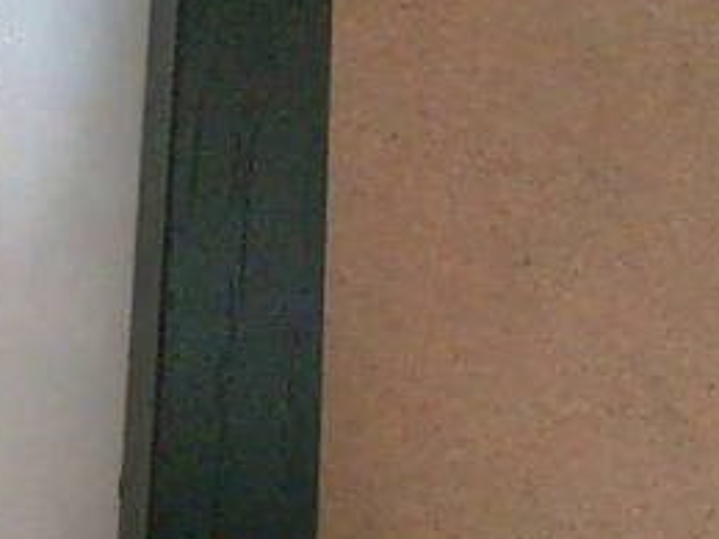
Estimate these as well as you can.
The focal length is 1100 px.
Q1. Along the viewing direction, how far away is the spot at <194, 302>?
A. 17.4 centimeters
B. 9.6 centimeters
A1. B

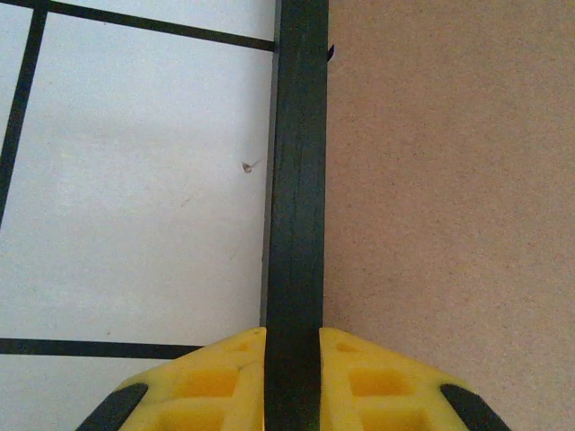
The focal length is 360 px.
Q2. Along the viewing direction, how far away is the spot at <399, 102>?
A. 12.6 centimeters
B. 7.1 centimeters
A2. A

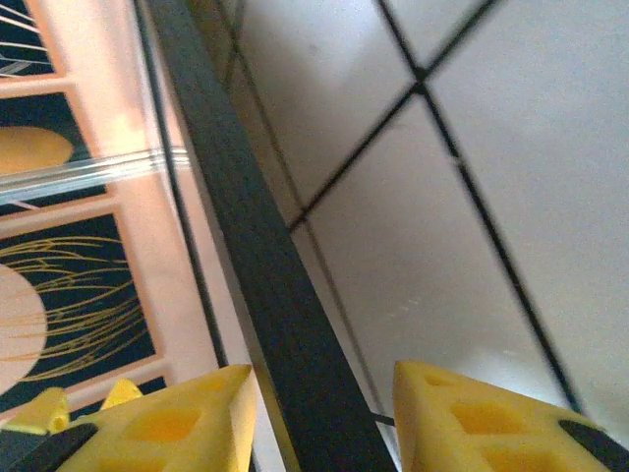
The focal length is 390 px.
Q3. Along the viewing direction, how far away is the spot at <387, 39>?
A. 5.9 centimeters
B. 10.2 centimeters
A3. B

